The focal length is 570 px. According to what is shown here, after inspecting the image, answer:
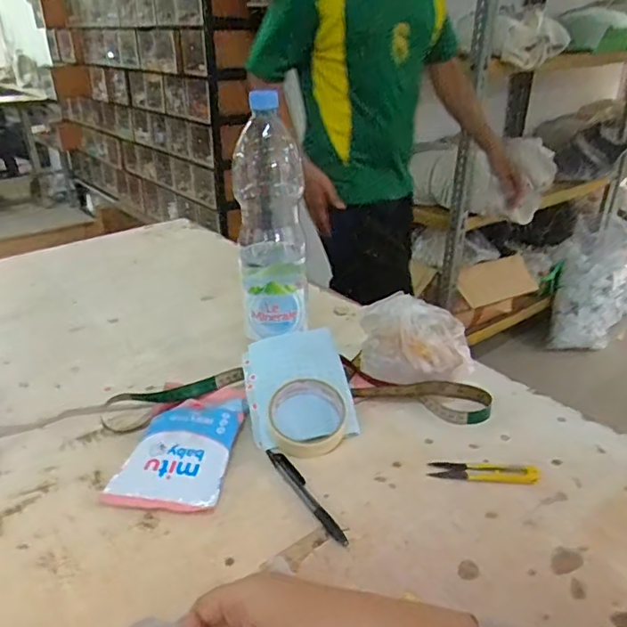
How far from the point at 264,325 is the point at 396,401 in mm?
191

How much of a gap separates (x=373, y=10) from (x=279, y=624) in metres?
1.218

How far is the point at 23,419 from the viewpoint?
0.648 meters

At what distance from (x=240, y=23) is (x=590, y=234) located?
152.2 cm

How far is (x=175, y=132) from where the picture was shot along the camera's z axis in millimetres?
2452

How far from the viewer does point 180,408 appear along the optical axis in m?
0.632

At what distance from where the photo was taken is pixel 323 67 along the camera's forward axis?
1267 mm

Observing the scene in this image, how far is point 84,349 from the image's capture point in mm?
800

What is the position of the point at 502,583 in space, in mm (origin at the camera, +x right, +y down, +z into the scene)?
(152, 217, 455)

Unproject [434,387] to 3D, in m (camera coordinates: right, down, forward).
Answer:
(0.141, 0.087, 0.661)

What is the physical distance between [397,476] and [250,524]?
0.502 feet

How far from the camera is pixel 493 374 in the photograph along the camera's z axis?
697 millimetres

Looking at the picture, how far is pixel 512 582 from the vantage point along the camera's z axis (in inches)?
17.88

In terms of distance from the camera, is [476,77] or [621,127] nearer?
[476,77]

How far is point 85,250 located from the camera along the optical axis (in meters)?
1.152

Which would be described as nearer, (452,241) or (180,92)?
(452,241)

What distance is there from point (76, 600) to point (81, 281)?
690mm

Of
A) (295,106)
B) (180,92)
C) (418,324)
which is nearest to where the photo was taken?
(418,324)

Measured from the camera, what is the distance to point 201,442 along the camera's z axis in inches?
22.93

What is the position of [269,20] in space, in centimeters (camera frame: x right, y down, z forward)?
(-10.3, -68.2, 132.0)

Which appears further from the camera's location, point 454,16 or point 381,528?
point 454,16

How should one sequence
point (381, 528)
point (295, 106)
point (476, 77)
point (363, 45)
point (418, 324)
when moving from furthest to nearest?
1. point (476, 77)
2. point (295, 106)
3. point (363, 45)
4. point (418, 324)
5. point (381, 528)

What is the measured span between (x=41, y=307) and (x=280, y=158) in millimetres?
529
